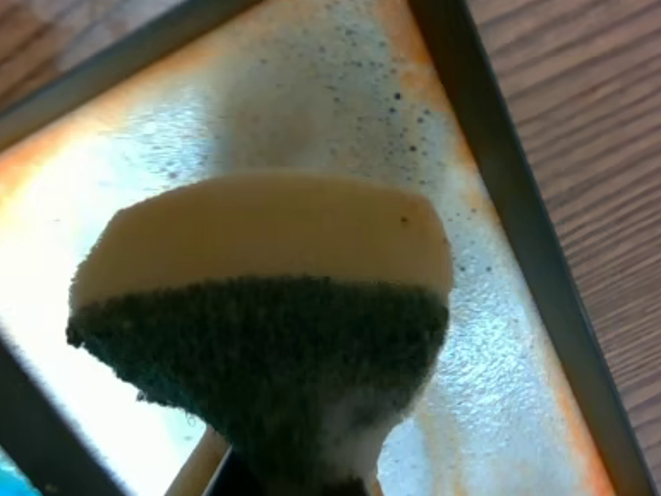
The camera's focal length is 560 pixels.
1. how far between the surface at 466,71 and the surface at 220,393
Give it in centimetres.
13.7 cm.
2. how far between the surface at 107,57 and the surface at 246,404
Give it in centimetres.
14.3 cm.
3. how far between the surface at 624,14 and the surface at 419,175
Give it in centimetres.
8.2 cm.
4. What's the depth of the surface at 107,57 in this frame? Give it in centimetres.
17.2 cm.
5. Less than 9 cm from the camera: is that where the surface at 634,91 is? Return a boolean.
False
